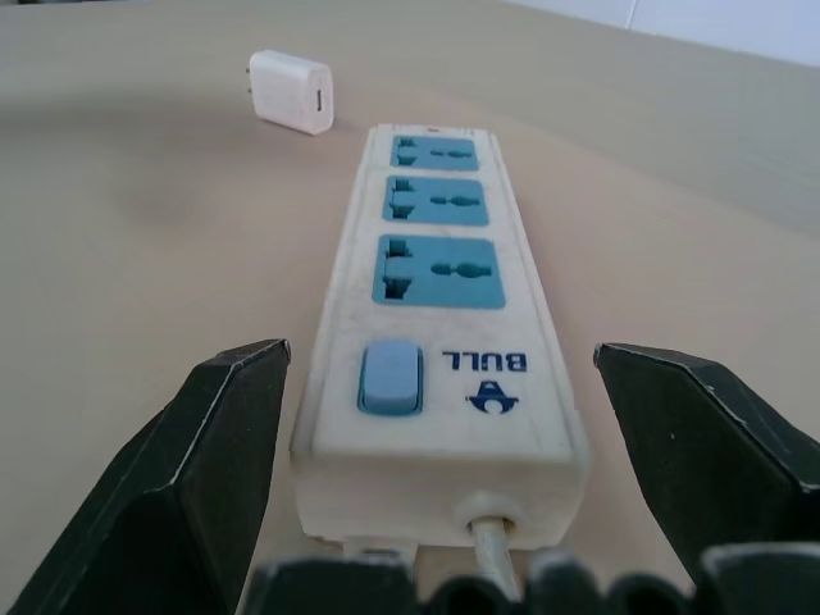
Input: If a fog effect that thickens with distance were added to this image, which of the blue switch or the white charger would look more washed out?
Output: the white charger
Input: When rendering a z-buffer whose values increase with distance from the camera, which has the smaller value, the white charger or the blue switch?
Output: the blue switch
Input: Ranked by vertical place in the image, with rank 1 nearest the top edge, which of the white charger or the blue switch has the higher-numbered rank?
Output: the blue switch
